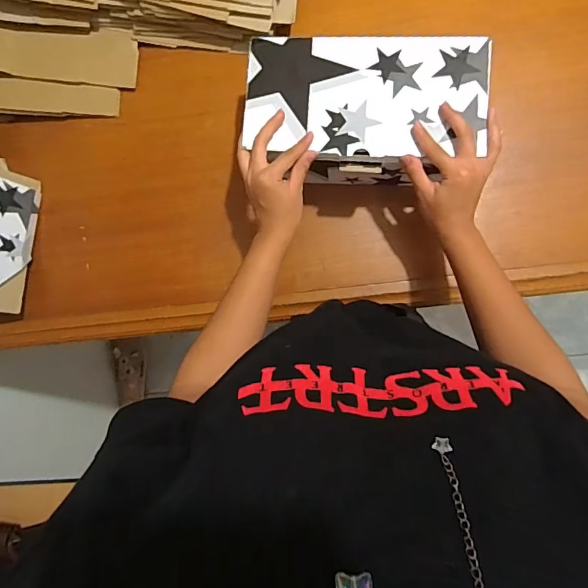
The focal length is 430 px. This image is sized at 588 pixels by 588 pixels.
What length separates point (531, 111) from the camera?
0.572 m

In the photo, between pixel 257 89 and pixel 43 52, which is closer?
pixel 257 89

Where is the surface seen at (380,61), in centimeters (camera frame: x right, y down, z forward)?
(10.2, -27.3, 50.4)

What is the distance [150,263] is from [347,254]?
0.291 m

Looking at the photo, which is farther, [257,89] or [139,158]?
[139,158]

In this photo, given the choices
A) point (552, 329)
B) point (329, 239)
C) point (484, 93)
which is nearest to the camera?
point (484, 93)

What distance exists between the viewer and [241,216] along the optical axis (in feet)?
2.041

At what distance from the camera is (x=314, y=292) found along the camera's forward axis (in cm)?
60.6

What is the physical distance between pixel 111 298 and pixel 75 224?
12.3 centimetres

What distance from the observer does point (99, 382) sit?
4.284ft

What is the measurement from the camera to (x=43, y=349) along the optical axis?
3.685 feet

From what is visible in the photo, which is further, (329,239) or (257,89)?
(329,239)

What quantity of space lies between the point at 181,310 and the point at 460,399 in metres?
0.471

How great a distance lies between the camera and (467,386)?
0.241 m

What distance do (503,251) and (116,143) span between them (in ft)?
1.903

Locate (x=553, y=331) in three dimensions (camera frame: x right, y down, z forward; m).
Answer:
(0.765, 0.111, 1.263)

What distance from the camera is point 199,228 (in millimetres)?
632

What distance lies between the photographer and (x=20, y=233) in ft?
2.012

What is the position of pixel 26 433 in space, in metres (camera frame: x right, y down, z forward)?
(-0.644, 0.337, 1.033)

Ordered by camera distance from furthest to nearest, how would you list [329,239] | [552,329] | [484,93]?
[552,329], [329,239], [484,93]

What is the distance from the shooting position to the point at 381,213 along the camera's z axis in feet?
1.971

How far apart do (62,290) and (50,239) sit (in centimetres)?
8.0

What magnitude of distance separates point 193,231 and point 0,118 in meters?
0.335
